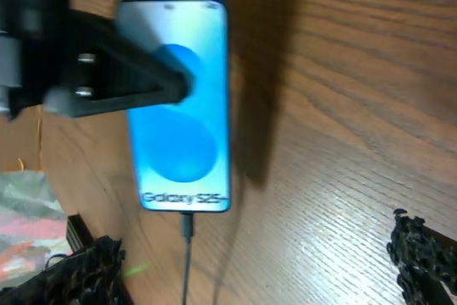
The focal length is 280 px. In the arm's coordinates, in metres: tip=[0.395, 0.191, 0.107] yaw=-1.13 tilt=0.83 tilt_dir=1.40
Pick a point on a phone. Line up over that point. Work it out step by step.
Phone: pixel (177, 29)
Going straight down, the gripper lands at: (361, 205)
Gap right in the image ≈ -0.088 m
Gap up in the image ≈ 0.114 m
Image right, in the arm's axes = (cos(yaw), sin(yaw)) = (cos(-1.13), sin(-1.13)) = (0.427, -0.904)
Image up, in the arm's axes = (-sin(yaw), cos(yaw)) = (0.904, 0.427)
Move = gap right × image right + gap up × image up = -0.088 × (0.427, -0.904) + 0.114 × (0.904, 0.427) = (0.065, 0.128) m
Goal = tip + move = (0.395, 0.191) + (0.065, 0.128) = (0.460, 0.319) m
Distance to move = √(0.065² + 0.128²) = 0.144 m
Lined up before moving (within 0.02 m)? 0.144 ≥ 0.02, so no
